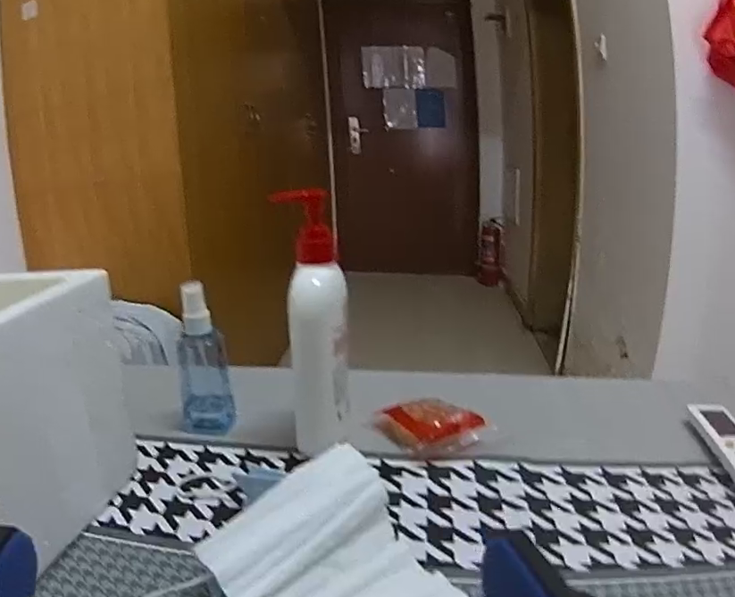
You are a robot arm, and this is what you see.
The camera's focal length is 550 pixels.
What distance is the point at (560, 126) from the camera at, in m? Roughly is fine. 2.55m or so.
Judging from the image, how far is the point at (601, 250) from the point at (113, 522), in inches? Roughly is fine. About 70in.
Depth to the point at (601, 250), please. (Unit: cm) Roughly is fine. 177cm.
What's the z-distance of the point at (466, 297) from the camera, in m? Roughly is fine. About 3.43m from the camera.
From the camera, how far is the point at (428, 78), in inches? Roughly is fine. About 142in.
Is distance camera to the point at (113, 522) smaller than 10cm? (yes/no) No
